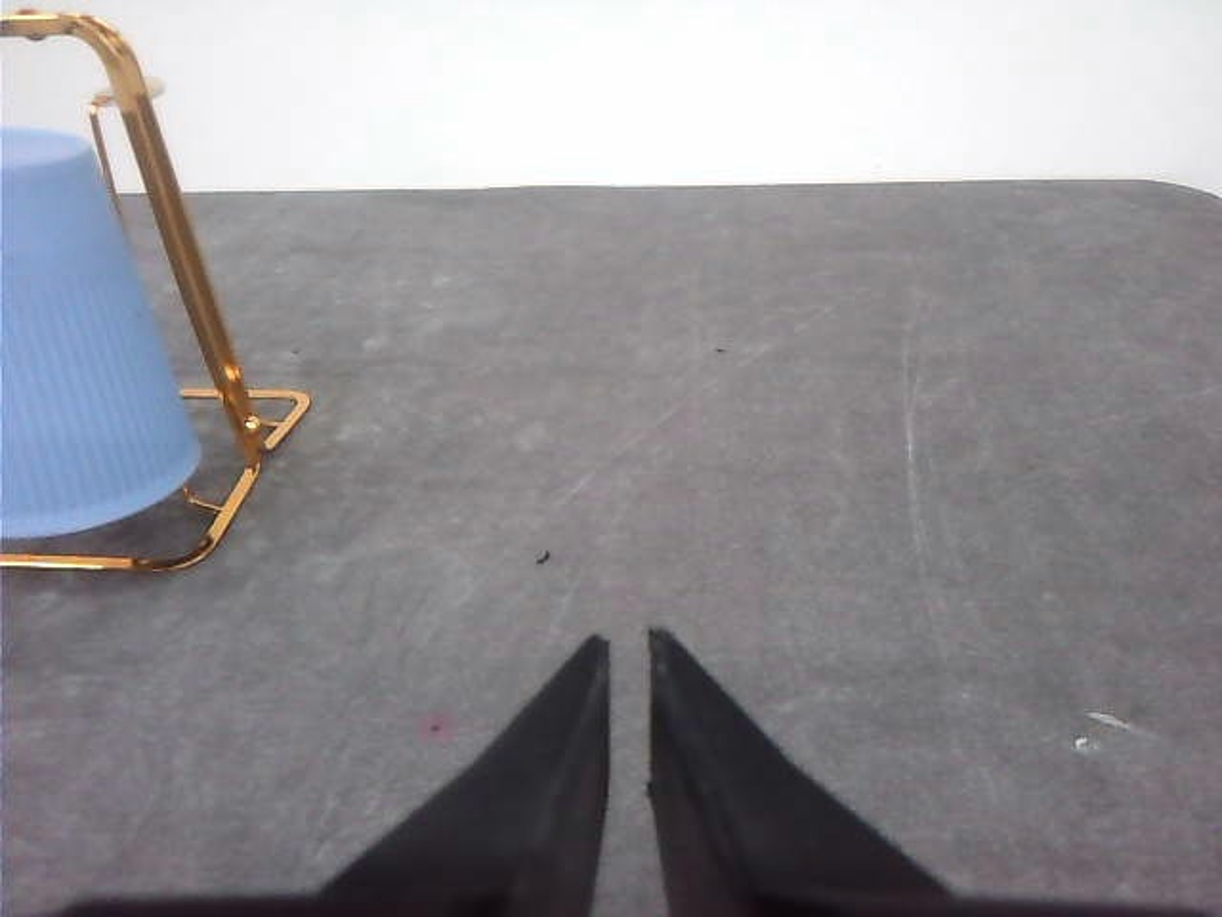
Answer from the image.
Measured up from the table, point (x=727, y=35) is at 11 cm.
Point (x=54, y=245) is 12 cm above the table.
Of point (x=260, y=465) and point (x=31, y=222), point (x=31, y=222) is higher.
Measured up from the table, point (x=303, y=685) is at 0 cm.
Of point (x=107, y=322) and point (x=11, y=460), point (x=107, y=322) is higher.
